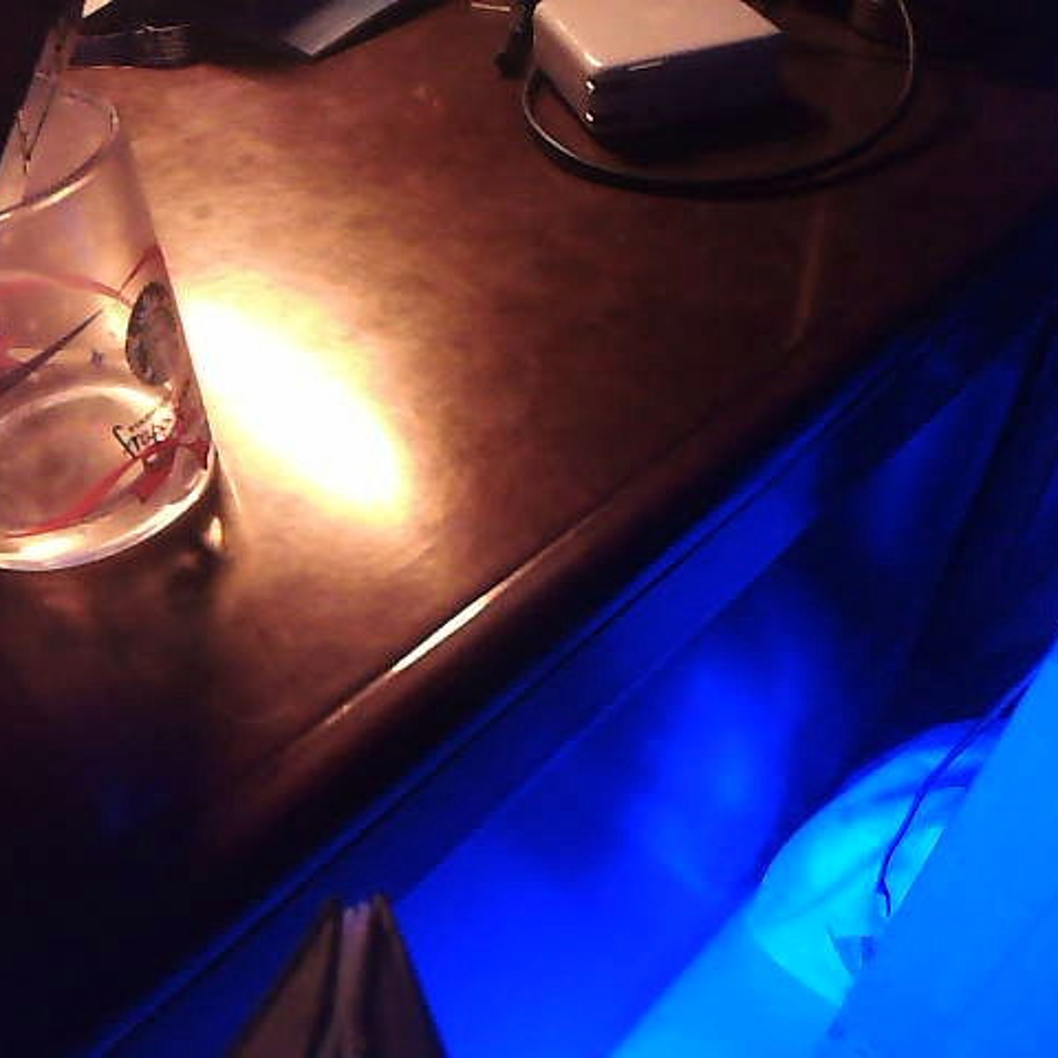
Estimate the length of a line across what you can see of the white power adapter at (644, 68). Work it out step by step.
True size ≈ 9.9 cm
Edge pixels: (536, 68), (776, 68)
Size in pixels = 776 − 536 = 240 px
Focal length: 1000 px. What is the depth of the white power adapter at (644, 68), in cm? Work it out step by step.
Distance = focal length × true size / size in pixels = 1000 × 9.9 / 240 = 41.2 cm
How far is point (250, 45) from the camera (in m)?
0.498
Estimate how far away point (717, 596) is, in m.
0.284
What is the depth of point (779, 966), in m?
0.776
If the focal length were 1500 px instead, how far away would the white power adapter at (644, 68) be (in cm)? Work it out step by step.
Distance = focal length × true size / size in pixels = 1500 × 9.9 / 240 = 61.9 cm
